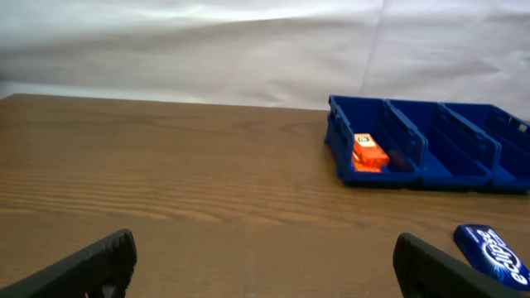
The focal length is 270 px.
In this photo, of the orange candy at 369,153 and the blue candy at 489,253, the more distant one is the orange candy.
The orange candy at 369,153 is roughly 4.6 cm across.
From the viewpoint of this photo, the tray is 35.8 cm away.
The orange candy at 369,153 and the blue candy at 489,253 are 17.0 cm apart.
